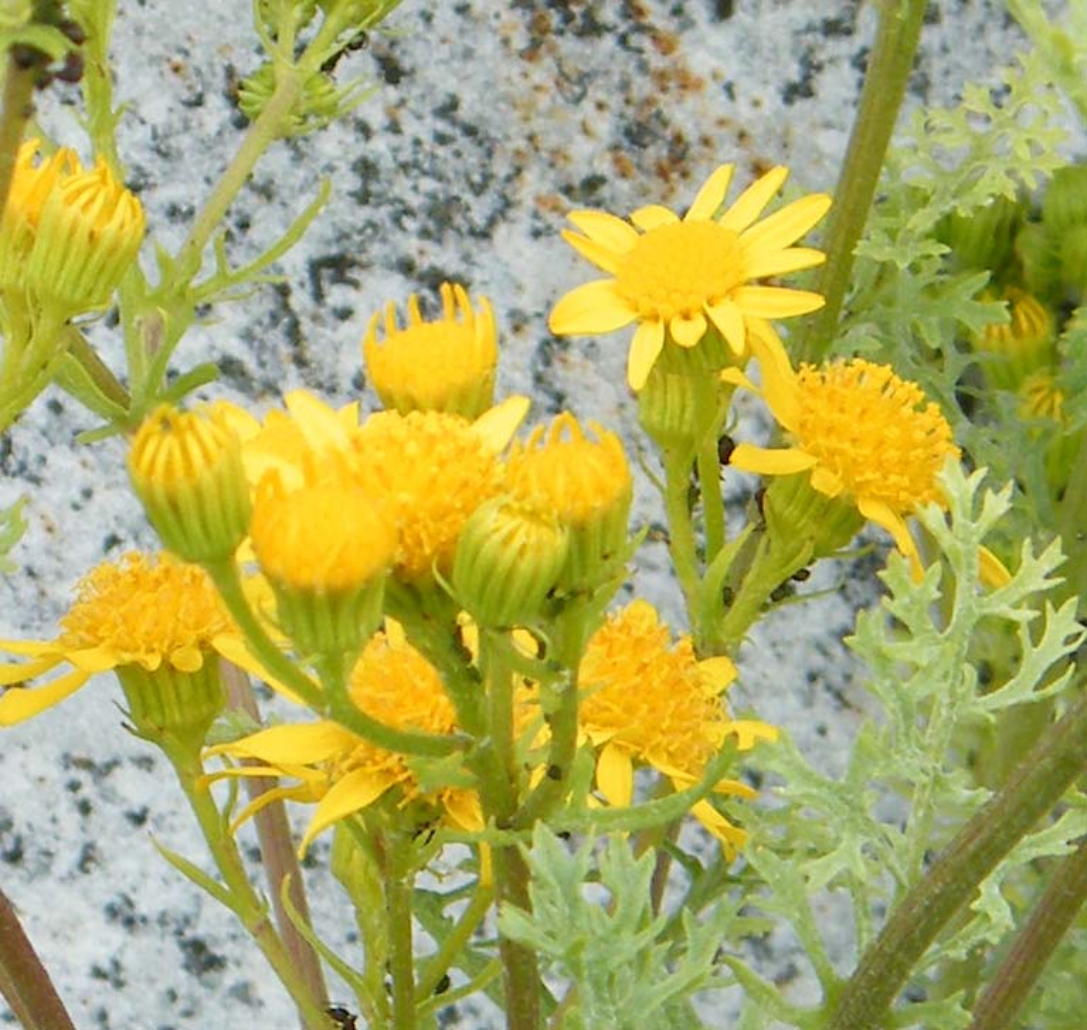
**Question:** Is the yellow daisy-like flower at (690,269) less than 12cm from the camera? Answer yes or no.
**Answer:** no

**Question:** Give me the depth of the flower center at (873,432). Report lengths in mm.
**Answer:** around 157mm

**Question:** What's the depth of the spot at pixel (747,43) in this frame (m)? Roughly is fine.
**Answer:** around 0.21m

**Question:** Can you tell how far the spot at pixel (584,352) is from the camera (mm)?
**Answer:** around 212mm

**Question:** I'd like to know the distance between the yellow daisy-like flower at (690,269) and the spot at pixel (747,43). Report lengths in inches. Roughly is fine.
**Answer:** around 2in

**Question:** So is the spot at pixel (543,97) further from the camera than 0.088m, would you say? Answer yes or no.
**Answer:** yes

